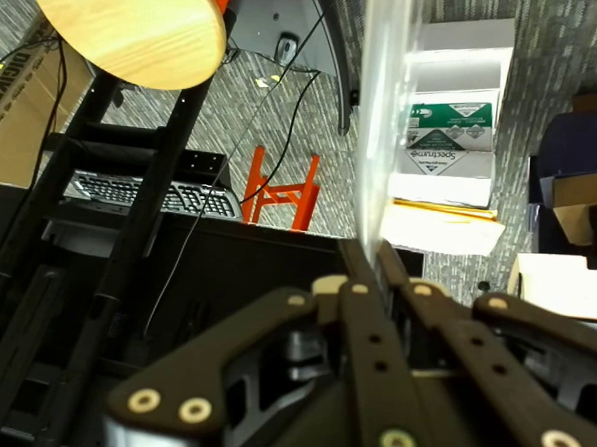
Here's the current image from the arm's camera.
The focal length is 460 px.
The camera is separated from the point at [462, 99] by 133 cm.
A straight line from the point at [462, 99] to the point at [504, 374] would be 138 cm long.
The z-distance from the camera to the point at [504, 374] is 9 cm.
